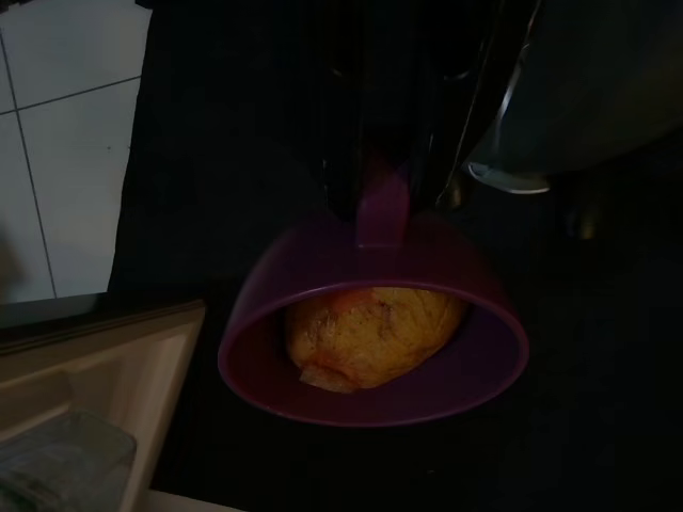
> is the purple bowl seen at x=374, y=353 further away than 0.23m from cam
No
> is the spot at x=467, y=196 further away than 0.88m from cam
No
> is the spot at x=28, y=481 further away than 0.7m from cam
No
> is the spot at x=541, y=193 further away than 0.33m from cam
Yes
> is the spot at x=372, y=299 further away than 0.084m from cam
Yes
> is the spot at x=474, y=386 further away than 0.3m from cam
No
